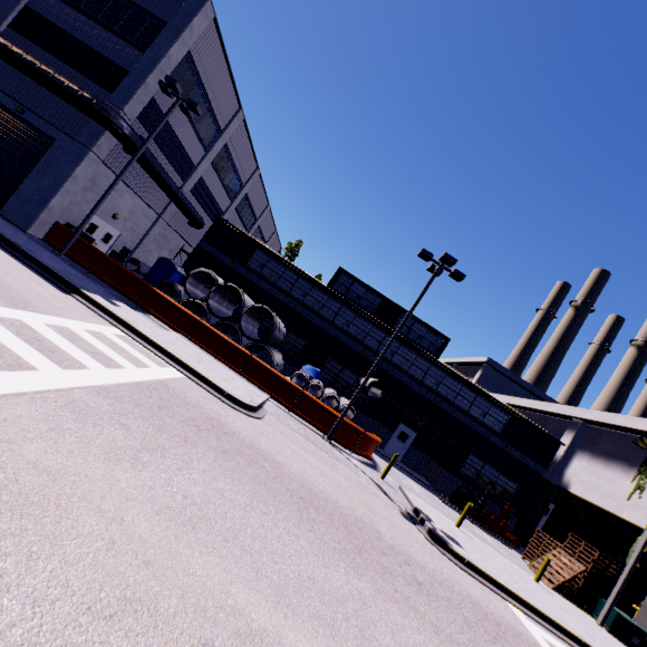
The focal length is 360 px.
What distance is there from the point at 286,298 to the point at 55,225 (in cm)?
1421

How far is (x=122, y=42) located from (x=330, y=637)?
25208 mm

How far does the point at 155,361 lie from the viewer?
1091 cm

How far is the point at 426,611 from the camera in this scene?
270 inches

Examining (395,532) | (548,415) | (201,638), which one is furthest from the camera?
(548,415)

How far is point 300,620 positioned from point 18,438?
4.07 m

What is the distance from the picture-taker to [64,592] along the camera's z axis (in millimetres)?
2863

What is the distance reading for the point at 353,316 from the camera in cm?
2655

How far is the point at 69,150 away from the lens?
1722cm

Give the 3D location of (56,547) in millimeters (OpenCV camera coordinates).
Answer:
(-2455, 2053, 3187)

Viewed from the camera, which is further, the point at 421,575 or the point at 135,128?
the point at 135,128

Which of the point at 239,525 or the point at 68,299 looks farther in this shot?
the point at 68,299

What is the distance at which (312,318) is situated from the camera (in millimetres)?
26303

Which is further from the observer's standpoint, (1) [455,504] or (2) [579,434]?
(2) [579,434]

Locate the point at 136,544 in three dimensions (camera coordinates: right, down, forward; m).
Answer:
(-2.04, 2.41, 3.81)

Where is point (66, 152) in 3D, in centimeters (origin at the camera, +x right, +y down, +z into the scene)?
(-1264, -839, 1720)

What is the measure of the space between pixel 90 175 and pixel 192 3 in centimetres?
1026

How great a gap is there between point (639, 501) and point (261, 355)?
77.9ft

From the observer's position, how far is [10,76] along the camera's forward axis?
17.8m

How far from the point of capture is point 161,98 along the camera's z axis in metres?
19.5

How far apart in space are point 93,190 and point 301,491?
1943cm

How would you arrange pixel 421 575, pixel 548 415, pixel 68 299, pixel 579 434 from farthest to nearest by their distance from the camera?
1. pixel 548 415
2. pixel 579 434
3. pixel 68 299
4. pixel 421 575

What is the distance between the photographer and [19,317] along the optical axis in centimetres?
744
